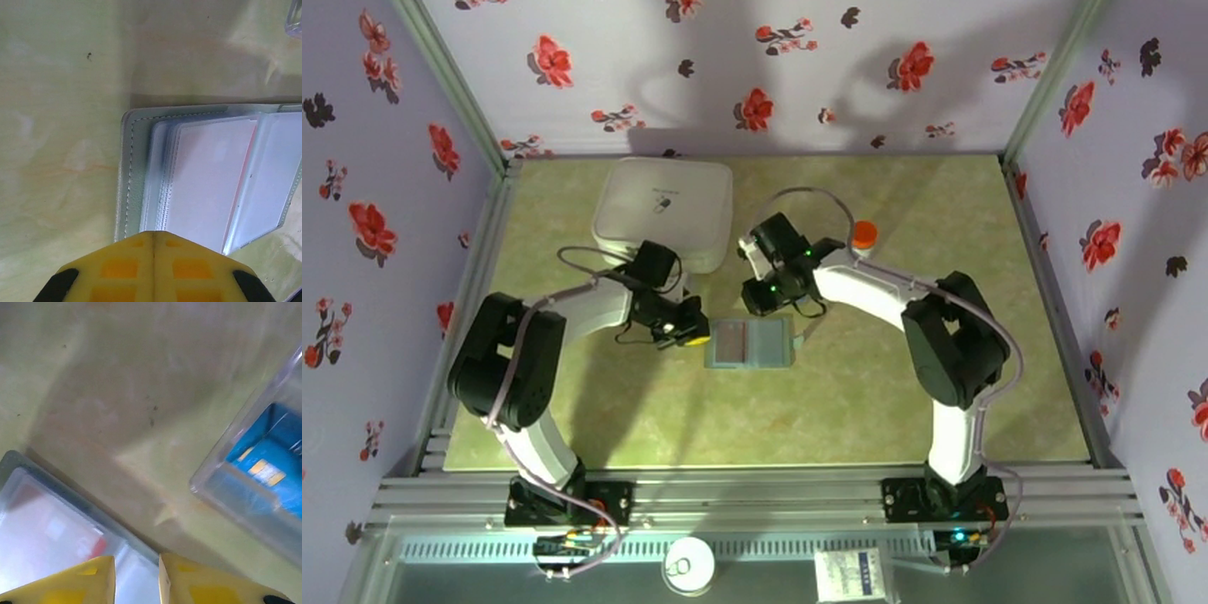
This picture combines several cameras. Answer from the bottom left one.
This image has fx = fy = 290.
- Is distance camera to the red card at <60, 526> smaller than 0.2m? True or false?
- True
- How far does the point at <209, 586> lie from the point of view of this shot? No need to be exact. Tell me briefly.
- It's roughly 0.07m from the lens.
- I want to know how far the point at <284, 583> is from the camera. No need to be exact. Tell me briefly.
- The depth is 0.14m.
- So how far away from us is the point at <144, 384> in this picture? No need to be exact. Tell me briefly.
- Approximately 0.15m.
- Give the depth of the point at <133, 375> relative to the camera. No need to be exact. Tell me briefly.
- About 0.15m from the camera.
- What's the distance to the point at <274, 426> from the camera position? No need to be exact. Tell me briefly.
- Estimated at 0.10m.
